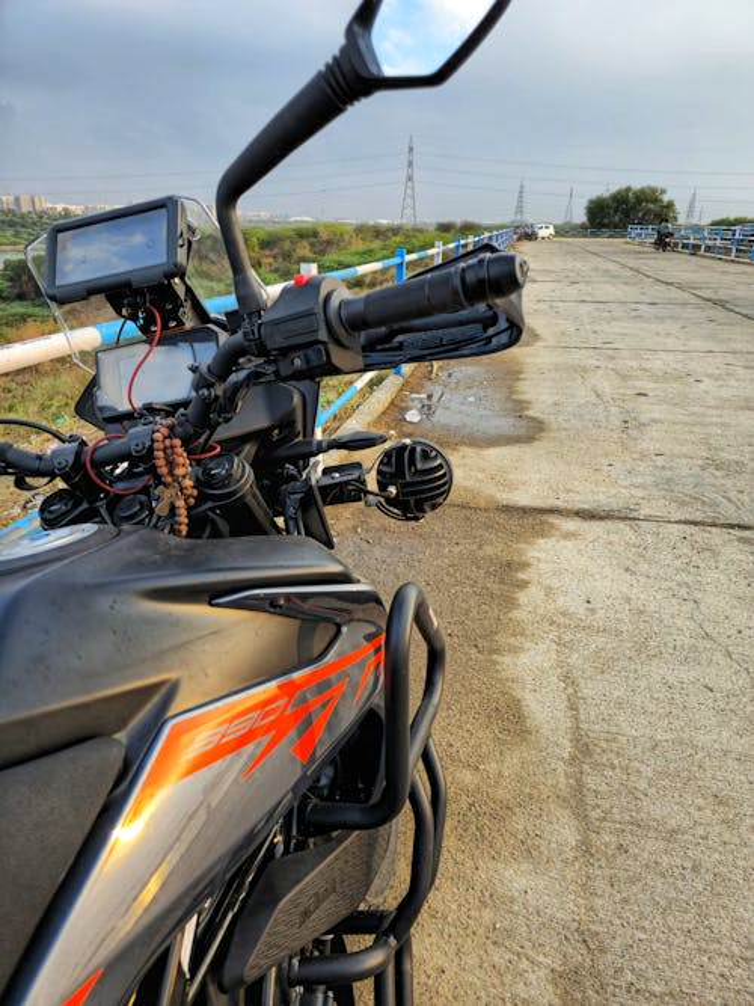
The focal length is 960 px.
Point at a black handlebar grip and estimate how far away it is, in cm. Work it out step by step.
Pixel: (436, 293)
Opposite edges: (337, 320), (527, 267)
Apparent size = √((527 - 337)² + (320 - 267)²) = 197 px
Real size ≈ 13.0 cm
Depth = focal length · real size / apparent size = 960 · 13.0 / 197 = 63.4 cm
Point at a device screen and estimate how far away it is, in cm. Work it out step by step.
Pixel: (112, 248)
Opposite edges: (55, 264), (166, 230)
Apparent size = √((166 - 55)² + (264 - 230)²) = 116 px
Real size ≈ 11.4 cm
Depth = focal length · real size / apparent size = 960 · 11.4 / 116 = 94.3 cm
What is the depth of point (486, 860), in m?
1.182
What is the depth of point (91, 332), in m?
1.085
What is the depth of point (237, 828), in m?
0.678
